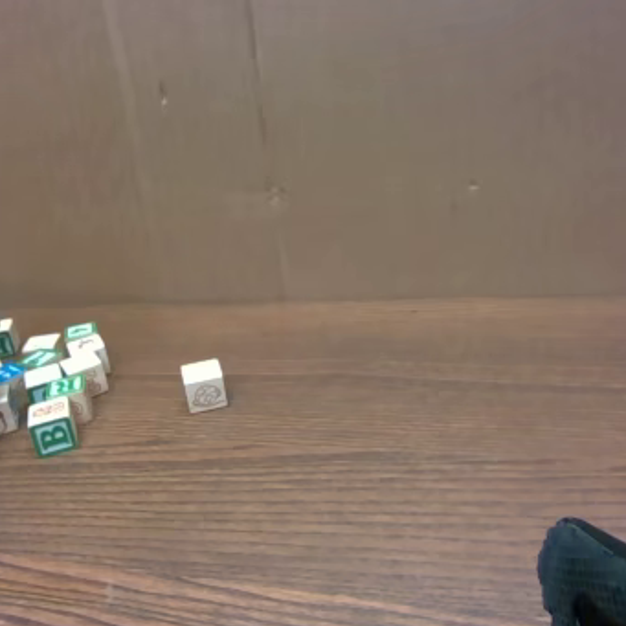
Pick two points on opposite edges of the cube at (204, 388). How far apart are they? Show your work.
Actual size ≈ 3.8 cm
Endpoints: (199, 361), (208, 408)
Apparent size = √((208 − 199)² + (408 − 361)²) = 48 px
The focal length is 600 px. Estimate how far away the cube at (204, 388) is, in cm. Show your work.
Distance = focal length × actual size ÷ apparent size = 600 × 3.8 ÷ 48 = 47.5 cm
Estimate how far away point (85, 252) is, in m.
0.702
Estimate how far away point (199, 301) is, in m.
0.687
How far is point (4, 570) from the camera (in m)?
0.346
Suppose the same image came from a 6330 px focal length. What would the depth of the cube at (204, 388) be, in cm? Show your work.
Distance = focal length × actual size ÷ apparent size = 6330 × 3.8 ÷ 48 = 501.1 cm
